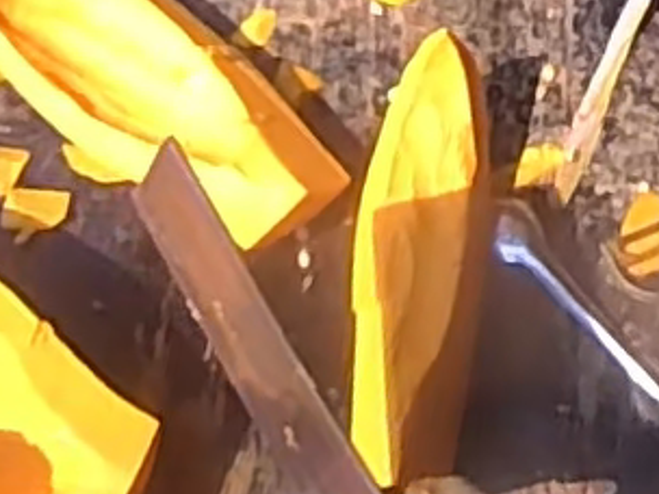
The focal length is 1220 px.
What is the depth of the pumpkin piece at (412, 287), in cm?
65.8
